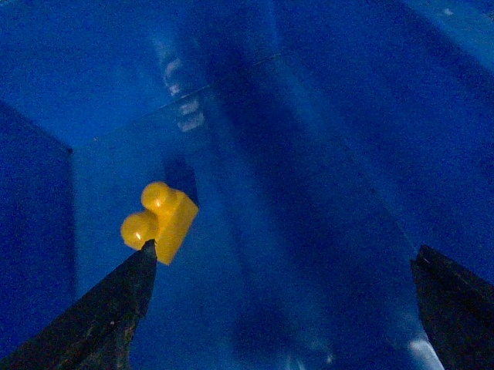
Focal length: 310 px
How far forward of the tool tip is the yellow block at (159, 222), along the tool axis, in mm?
154

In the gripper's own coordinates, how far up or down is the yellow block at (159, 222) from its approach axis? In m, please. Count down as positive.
0.097

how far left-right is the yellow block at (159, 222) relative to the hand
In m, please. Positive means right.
-0.092

